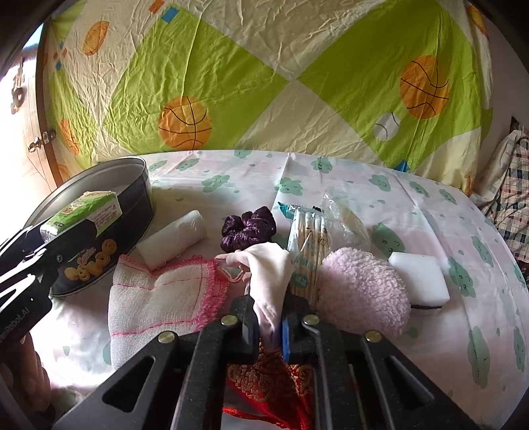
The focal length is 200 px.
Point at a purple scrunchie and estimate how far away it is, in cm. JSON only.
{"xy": [248, 228], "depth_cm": 19.3}
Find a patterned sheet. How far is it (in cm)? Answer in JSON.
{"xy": [264, 83], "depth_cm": 32.5}
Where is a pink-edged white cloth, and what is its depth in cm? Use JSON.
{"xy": [159, 298], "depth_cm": 12.6}
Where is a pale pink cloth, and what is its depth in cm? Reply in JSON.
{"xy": [269, 278], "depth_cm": 10.4}
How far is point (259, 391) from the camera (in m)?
0.082
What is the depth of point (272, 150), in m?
0.442
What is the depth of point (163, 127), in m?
0.407
